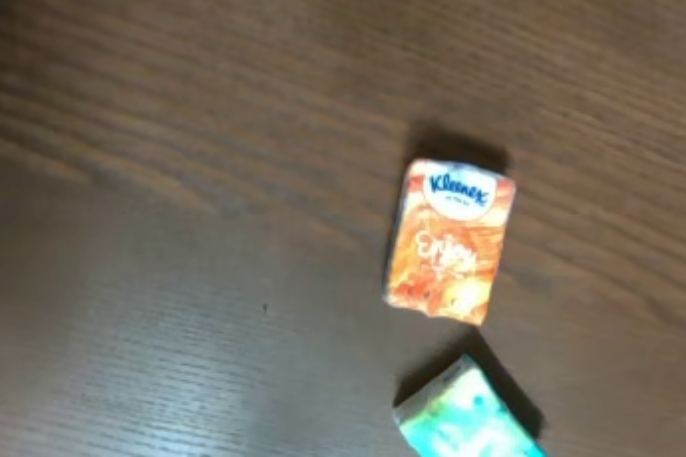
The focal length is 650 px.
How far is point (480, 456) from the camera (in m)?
0.335
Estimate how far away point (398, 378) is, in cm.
35.4
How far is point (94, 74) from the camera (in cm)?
29.9
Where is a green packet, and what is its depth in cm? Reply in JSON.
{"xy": [468, 438], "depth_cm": 33.2}
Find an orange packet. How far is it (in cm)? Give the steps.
Position in the image: (456, 197)
Edges: (430, 315), (464, 164)
Span in pixels = √((464 − 430)² + (315 − 164)²) = 155 px
Real span ≈ 7.5 cm
Depth = focal length × real span ÷ span in pixels = 650 × 7.5 ÷ 155 = 31.5 cm
